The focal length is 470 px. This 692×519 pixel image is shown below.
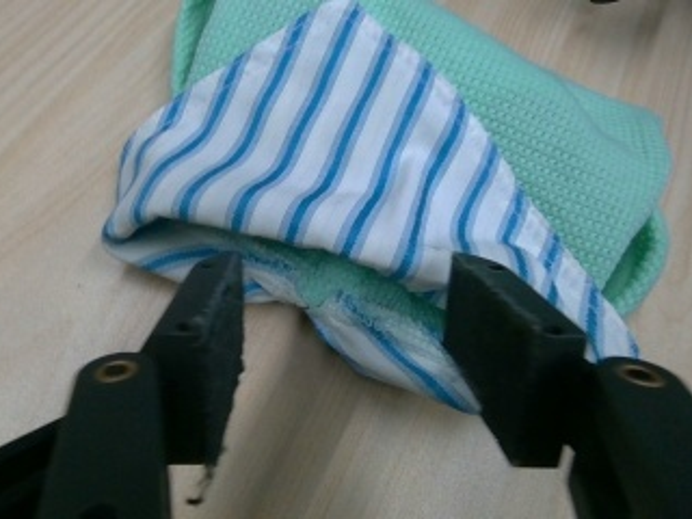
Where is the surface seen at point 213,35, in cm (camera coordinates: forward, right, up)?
(14.4, -4.2, 7.1)

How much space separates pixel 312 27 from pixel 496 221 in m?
0.076

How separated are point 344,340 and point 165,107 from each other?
0.286 feet

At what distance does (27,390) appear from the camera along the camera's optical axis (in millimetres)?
118

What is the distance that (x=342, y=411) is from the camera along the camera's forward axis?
0.434 feet

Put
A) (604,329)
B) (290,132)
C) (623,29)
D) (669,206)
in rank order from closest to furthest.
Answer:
(604,329) → (290,132) → (669,206) → (623,29)

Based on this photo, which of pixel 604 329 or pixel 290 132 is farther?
pixel 290 132

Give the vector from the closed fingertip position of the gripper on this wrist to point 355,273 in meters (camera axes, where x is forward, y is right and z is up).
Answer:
(0.012, 0.002, 0.003)

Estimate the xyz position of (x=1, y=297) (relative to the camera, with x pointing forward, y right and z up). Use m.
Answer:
(0.126, -0.099, -0.011)

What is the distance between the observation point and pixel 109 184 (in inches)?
5.70

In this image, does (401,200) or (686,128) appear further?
(686,128)

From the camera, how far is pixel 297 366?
0.135 metres

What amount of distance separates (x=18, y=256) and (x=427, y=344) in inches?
4.75

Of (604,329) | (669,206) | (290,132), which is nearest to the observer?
(604,329)

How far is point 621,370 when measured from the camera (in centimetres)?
6.8

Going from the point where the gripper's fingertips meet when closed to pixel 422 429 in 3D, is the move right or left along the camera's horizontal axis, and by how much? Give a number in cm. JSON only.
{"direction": "right", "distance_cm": 2.1}

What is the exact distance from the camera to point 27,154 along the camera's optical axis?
14.4 centimetres

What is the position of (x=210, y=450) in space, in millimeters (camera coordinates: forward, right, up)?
(72, -21, -30)

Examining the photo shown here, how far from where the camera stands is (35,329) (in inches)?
4.89

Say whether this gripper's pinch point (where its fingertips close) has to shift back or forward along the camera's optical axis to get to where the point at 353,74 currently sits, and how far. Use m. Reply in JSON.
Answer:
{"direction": "forward", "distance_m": 0.020}

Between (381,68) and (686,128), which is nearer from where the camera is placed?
(381,68)

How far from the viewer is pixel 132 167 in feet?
0.439

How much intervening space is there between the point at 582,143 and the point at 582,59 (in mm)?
92

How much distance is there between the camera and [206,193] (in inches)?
4.77

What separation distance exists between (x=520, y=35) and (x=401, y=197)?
0.131m

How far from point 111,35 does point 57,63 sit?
23 millimetres

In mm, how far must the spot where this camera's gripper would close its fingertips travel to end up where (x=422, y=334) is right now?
25
